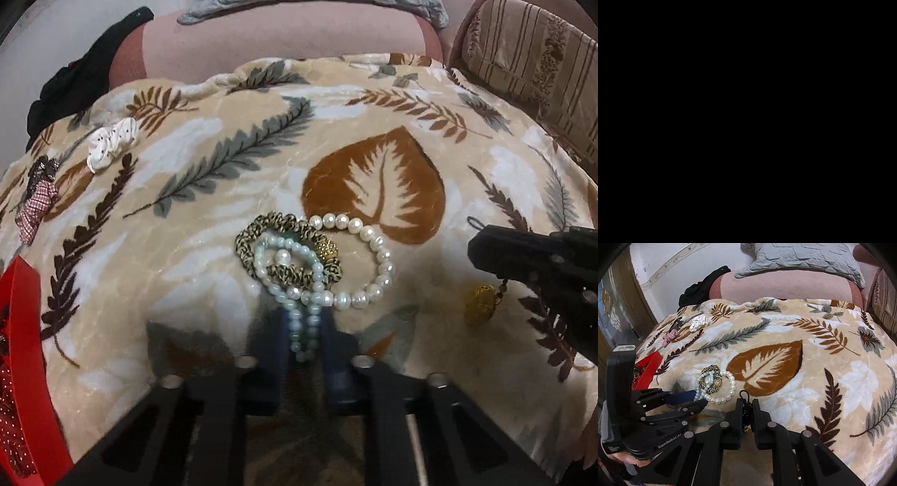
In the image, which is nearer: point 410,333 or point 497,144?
point 410,333

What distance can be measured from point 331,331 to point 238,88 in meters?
0.375

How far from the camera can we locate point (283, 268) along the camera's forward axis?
13.6cm

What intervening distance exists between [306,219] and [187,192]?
0.336ft

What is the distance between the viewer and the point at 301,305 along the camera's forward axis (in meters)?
0.127

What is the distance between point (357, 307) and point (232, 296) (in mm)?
69

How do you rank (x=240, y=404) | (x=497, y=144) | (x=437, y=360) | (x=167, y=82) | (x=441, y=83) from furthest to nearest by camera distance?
(x=441, y=83) → (x=167, y=82) → (x=497, y=144) → (x=437, y=360) → (x=240, y=404)

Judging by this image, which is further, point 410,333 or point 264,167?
point 264,167

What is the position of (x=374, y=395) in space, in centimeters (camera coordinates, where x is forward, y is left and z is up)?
(6.1, -2.2, -4.5)

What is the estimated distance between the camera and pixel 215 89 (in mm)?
324

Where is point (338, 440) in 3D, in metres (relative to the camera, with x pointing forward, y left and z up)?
(0.081, -0.017, -0.087)

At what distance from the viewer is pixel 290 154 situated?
0.206 m

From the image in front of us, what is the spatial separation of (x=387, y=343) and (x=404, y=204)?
10.9cm

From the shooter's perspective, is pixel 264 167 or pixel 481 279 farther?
pixel 264 167

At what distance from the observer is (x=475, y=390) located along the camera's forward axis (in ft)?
0.288

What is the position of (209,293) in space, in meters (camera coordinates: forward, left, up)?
(0.133, 0.052, -0.029)

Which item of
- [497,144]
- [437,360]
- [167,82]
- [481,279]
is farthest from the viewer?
[167,82]

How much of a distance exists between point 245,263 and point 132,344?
8.9 centimetres

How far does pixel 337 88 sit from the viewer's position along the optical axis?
0.299 m

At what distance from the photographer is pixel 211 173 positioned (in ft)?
0.645

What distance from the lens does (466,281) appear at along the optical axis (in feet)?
0.434

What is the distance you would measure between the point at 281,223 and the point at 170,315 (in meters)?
0.089

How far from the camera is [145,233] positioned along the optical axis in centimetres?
16.2
